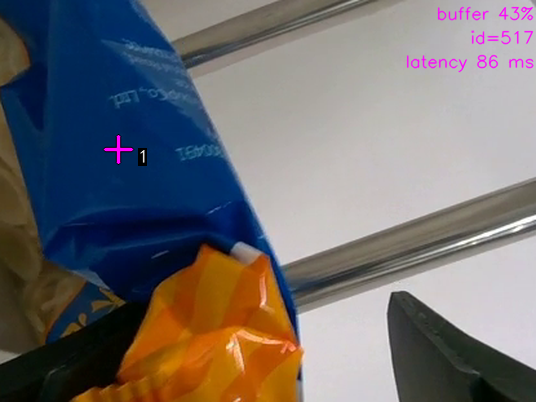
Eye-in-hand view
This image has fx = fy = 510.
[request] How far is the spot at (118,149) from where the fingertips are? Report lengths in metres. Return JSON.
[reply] {"value_m": 0.064}
